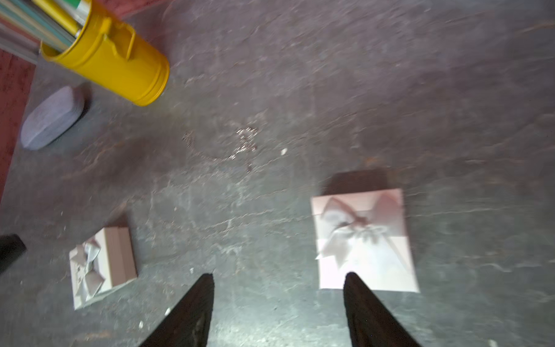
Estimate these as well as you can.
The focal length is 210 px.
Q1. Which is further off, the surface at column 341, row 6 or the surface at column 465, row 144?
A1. The surface at column 341, row 6.

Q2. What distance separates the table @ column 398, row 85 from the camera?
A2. Around 21.7 centimeters.

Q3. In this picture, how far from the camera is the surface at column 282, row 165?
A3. Around 24.6 centimeters.

